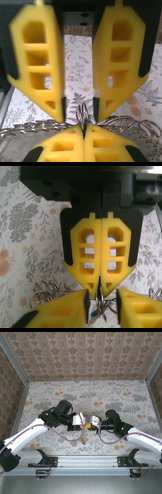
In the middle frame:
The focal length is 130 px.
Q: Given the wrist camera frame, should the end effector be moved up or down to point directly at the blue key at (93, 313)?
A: down
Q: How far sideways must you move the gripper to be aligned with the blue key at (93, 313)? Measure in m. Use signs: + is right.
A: -0.018
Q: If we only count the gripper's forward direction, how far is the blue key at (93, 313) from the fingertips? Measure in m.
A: 0.118
